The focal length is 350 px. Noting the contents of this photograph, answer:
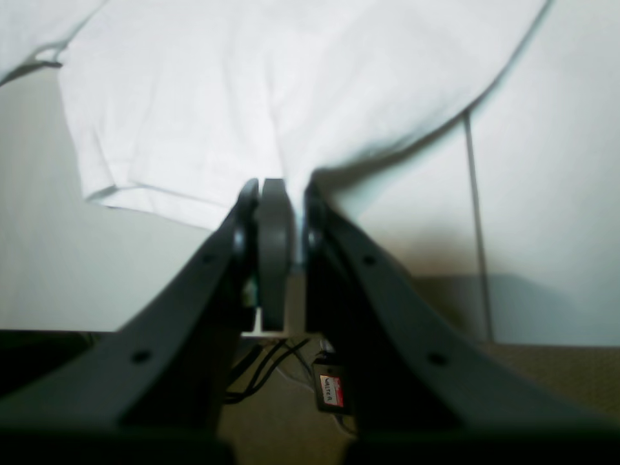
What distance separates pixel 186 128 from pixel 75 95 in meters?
0.074

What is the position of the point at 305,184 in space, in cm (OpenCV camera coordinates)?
(-0.1, -1.5, 10.9)

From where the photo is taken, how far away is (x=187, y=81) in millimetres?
132

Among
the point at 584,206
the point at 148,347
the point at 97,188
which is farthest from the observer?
the point at 97,188

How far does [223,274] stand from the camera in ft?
0.262

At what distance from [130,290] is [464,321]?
14.8 cm

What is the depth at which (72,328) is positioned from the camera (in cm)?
18.9

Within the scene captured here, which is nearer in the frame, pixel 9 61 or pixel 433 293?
pixel 433 293

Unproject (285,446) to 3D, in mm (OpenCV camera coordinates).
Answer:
(-71, 615, 1011)

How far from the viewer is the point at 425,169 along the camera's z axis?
117 millimetres

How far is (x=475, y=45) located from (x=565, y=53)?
2.3 cm

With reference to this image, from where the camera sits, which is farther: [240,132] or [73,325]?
[73,325]

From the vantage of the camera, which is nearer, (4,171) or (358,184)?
(358,184)

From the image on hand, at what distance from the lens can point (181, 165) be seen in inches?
5.28

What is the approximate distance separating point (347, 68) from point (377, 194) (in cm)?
4.2

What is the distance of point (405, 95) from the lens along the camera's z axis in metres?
0.111

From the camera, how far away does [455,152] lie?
113mm

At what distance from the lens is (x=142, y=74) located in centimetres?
14.5

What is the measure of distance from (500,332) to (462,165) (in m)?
0.054

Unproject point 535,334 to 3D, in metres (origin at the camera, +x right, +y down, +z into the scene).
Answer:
(0.069, 0.031, 0.113)

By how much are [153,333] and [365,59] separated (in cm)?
10.1

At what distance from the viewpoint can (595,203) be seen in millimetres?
103

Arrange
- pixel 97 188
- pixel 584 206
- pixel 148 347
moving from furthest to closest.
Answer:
pixel 97 188, pixel 584 206, pixel 148 347
